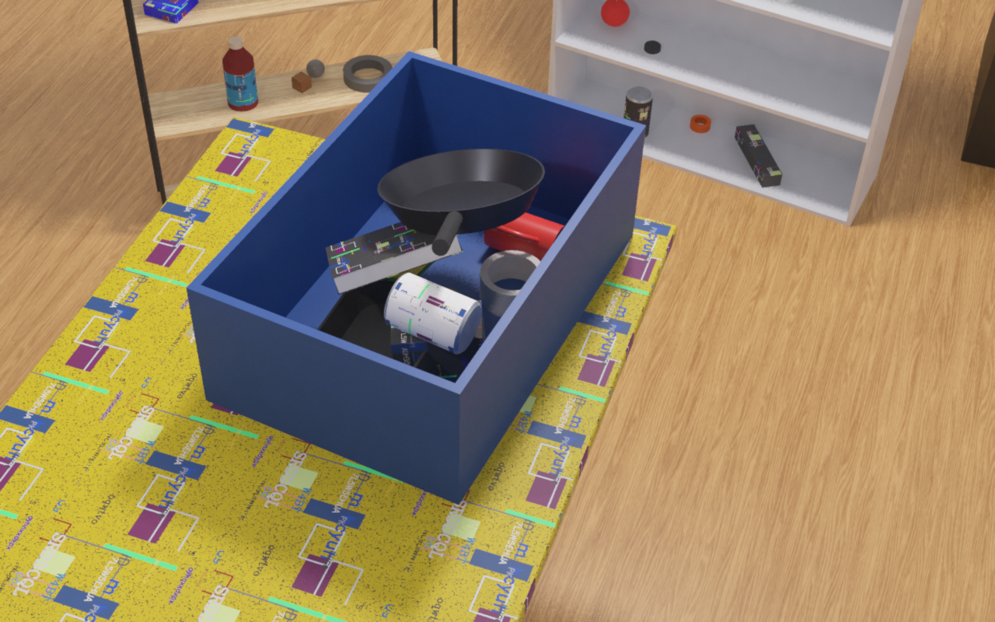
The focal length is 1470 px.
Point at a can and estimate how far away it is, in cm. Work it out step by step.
Location: (432, 312)
Opposite edges: (389, 294), (476, 331)
Size in the image = √((476 - 389)² + (331 - 294)²) = 95 px
Physical size ≈ 12.3 cm
Distance from the camera = focal length · physical size / size in the image = 1470 · 12.3 / 95 = 190.3 cm
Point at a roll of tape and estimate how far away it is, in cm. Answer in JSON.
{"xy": [501, 270], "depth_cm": 222.8}
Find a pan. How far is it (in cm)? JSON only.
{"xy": [461, 190], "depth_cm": 215.7}
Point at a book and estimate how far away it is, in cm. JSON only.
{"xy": [382, 256], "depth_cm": 202.4}
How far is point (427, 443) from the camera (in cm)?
188.1
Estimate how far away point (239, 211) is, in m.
2.342
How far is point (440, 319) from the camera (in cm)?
188.0
